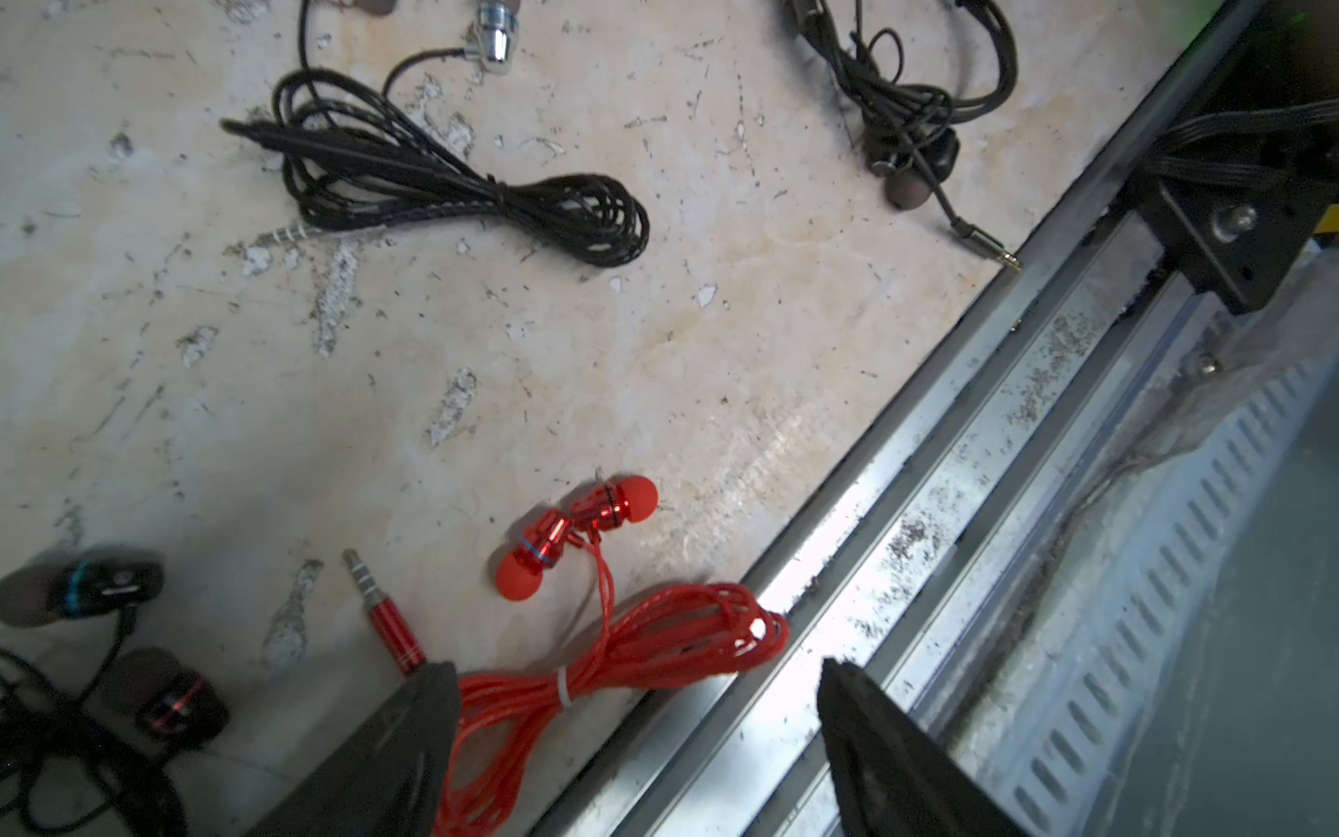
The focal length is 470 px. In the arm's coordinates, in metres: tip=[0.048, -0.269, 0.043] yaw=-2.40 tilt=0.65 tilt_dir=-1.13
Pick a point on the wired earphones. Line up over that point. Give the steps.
Wired earphones: pixel (679, 635)
Where the gripper would land: (624, 642)
Gap right in the image ≈ 0.015 m
Gap up in the image ≈ 0.001 m
Image right, in the arm's axes = (cos(yaw), sin(yaw)) = (cos(-2.40), sin(-2.40)) = (-0.737, -0.675)
Image up, in the arm's axes = (-sin(yaw), cos(yaw)) = (0.675, -0.737)
Move = gap right × image right + gap up × image up = 0.015 × (-0.737, -0.675) + 0.001 × (0.675, -0.737) = (-0.010, -0.011) m
Target = tip + move = (0.048, -0.269) + (-0.010, -0.011) = (0.038, -0.280) m
Distance to move = √((-0.010)² + (-0.011)²) = 0.015 m
Lined up already (within 0.02 m)? 0.015 < 0.02, so yes
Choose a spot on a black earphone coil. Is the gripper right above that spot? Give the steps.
Black earphone coil: pixel (449, 187)
Where the gripper would land: (624, 642)
Gap right in the image ≈ -0.047 m
Gap up in the image ≈ 0.108 m
Image right, in the arm's axes = (cos(yaw), sin(yaw)) = (cos(-2.40), sin(-2.40)) = (-0.737, -0.675)
Image up, in the arm's axes = (-sin(yaw), cos(yaw)) = (0.675, -0.737)
Move = gap right × image right + gap up × image up = -0.047 × (-0.737, -0.675) + 0.108 × (0.675, -0.737) = (0.108, -0.048) m
Target = tip + move = (0.048, -0.269) + (0.108, -0.048) = (0.156, -0.317) m
Distance to move = √(0.108² + (-0.048)²) = 0.118 m
Lined up (within 0.02 m)? 0.118 ≥ 0.02, so no
